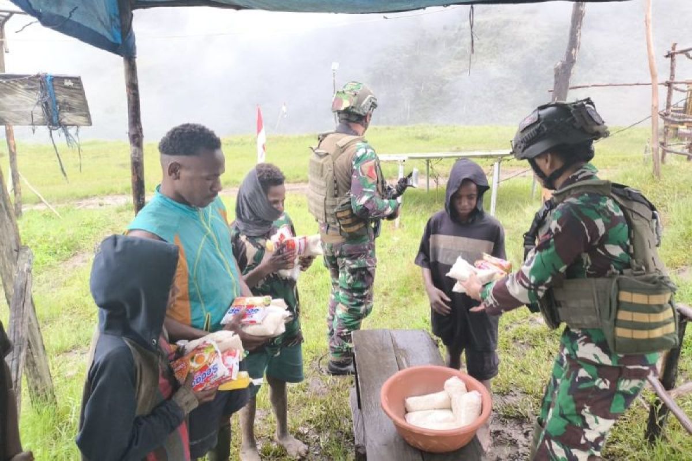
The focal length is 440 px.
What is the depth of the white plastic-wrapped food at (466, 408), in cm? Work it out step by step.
Endpoints: (466, 392), (466, 426)
True size ≈ 15.1 cm
Size in the image = 426 - 392 = 34 px
Distance = focal length · true size / size in the image = 440 · 15.1 / 34 = 195.4 cm
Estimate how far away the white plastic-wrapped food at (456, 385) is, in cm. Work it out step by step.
Endpoints: (444, 390), (464, 382)
True size ≈ 10.6 cm
Size in the image = √((464 - 444)² + (390 - 382)²) = 22 px
Distance = focal length · true size / size in the image = 440 · 10.6 / 22 = 212.0 cm
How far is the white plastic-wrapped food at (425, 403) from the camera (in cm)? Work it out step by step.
Endpoints: (404, 403), (450, 399)
True size ≈ 22.1 cm
Size in the image = √((450 - 404)² + (403 - 399)²) = 46 px
Distance = focal length · true size / size in the image = 440 · 22.1 / 46 = 211.4 cm
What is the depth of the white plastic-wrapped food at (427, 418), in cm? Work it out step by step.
Endpoints: (406, 421), (453, 416)
True size ≈ 21.7 cm
Size in the image = √((453 - 406)² + (421 - 416)²) = 47 px
Distance = focal length · true size / size in the image = 440 · 21.7 / 47 = 203.1 cm
